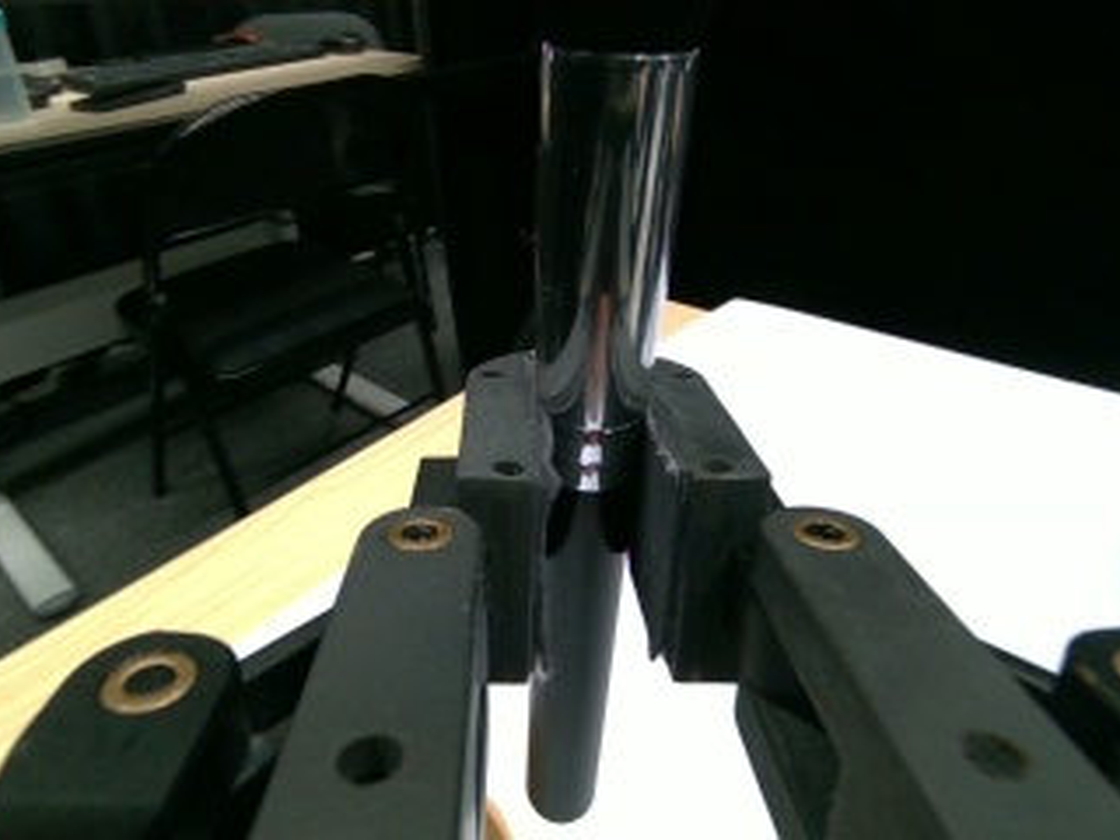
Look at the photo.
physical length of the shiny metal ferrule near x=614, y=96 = 5.0 cm
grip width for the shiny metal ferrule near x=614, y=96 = 1.4 cm
